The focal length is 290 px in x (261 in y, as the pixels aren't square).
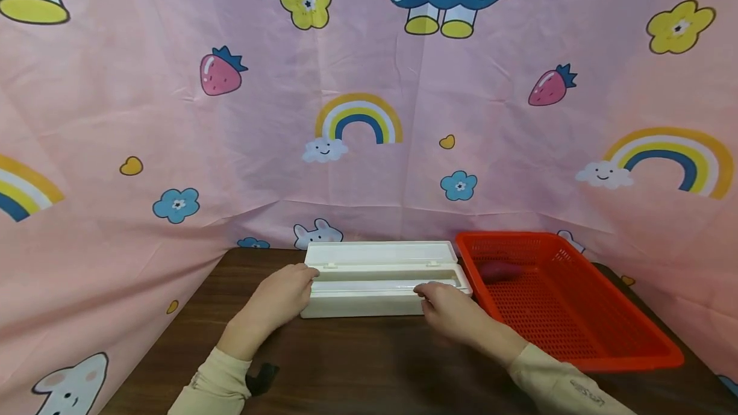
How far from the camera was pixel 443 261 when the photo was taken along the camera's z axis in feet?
2.072

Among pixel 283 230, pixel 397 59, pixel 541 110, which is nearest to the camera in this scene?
pixel 397 59

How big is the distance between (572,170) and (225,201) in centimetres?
77.2

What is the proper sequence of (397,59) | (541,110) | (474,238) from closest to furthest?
(397,59) → (541,110) → (474,238)

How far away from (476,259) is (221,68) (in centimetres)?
70.2

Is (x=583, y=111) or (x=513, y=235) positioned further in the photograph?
(x=513, y=235)

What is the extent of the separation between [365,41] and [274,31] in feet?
0.518

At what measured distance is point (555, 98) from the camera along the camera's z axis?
1.833 feet

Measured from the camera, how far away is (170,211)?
21.81 inches

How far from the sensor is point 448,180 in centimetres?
63.8

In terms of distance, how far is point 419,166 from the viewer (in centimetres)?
62.5

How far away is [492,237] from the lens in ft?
2.239

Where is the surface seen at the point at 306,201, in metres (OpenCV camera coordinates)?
(-0.154, -0.016, 0.718)

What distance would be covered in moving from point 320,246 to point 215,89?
39.9cm

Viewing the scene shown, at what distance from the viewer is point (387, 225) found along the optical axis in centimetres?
73.7

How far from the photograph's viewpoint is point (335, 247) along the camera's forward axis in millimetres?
654

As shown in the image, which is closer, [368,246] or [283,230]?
[368,246]

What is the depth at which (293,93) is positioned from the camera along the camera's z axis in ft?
1.855

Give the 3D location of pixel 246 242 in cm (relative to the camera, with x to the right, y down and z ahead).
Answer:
(-32.6, 10.4, 78.8)

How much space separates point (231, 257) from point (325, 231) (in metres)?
0.252

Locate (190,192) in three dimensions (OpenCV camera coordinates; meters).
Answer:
(-0.347, -0.032, 0.573)

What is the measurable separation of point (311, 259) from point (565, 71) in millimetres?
651

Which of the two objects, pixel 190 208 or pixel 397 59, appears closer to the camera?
pixel 397 59
